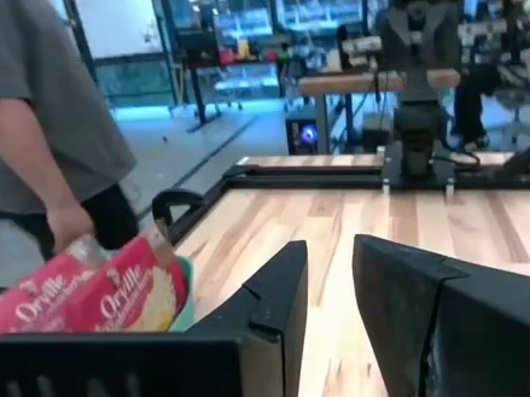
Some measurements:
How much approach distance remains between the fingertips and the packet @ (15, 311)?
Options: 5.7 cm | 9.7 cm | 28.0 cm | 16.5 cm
16.5 cm
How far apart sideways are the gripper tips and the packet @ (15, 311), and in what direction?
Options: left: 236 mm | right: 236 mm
left: 236 mm
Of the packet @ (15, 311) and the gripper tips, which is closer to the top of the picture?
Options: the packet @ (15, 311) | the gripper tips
the gripper tips
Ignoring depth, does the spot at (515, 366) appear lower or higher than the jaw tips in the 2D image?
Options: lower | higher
lower
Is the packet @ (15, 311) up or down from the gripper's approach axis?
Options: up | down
down
